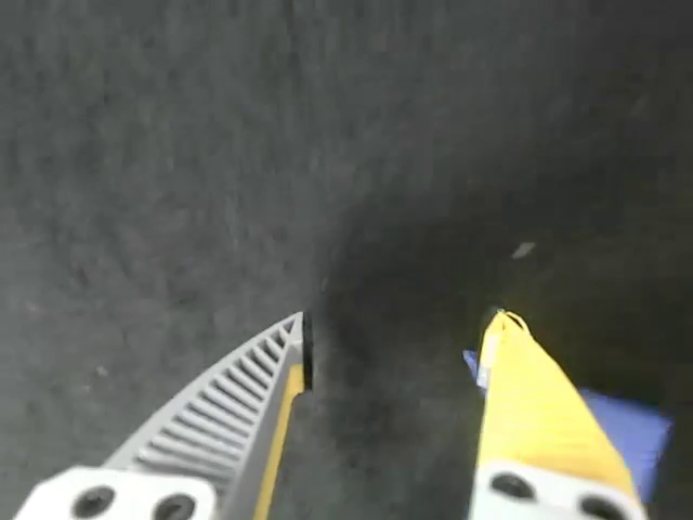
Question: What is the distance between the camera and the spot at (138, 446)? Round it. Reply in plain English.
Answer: About 8cm from the camera.

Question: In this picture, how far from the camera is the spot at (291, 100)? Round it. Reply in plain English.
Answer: Somewhere near 12cm.

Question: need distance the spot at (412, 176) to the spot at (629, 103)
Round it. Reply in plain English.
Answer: 5cm

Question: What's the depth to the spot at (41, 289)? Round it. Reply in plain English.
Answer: Approximately 14cm.

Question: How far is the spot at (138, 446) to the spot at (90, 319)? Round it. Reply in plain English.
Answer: About 7cm apart.

